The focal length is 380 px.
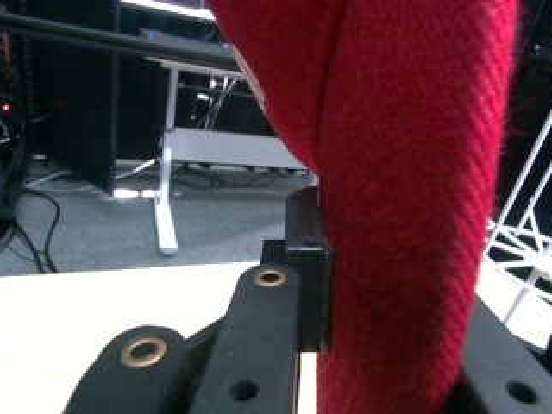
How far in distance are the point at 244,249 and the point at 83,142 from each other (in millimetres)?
782

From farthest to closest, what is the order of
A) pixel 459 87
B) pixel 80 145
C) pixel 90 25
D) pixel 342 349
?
pixel 80 145
pixel 90 25
pixel 342 349
pixel 459 87

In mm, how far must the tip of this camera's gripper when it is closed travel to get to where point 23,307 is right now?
389

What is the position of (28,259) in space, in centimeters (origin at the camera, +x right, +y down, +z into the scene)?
(-82.7, 17.6, 129.0)

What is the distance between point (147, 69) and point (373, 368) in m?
1.881

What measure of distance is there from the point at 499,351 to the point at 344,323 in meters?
0.029

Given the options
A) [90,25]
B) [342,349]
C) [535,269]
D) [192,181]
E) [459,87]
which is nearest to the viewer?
[459,87]

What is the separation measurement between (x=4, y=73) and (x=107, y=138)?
478 millimetres

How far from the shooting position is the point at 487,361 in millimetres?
57

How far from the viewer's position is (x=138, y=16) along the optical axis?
140.8 cm

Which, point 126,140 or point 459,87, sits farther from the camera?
point 126,140

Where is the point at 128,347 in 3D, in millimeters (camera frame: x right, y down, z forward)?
(-24, 23, 62)

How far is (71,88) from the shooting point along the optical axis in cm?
148.2

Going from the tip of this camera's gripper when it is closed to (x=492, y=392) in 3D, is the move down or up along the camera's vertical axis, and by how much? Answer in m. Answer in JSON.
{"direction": "down", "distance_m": 0.019}

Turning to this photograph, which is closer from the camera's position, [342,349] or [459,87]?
[459,87]

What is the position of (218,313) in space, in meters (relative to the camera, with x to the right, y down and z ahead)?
(-0.065, 0.121, 0.431)

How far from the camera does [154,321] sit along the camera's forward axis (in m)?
0.400

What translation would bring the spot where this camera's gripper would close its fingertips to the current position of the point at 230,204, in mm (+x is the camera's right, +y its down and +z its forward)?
(-240, -21, 1774)

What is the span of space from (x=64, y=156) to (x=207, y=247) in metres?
0.773

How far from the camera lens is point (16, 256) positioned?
4.247 ft

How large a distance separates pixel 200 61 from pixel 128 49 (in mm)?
171

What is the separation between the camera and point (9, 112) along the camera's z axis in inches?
60.00

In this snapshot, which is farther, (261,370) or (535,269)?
(535,269)

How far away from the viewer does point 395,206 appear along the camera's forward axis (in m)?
0.059

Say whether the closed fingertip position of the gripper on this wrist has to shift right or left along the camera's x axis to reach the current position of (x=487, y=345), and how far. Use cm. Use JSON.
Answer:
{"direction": "right", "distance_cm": 2.0}

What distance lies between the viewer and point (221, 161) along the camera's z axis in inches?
67.89

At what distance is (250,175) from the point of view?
225.8 cm
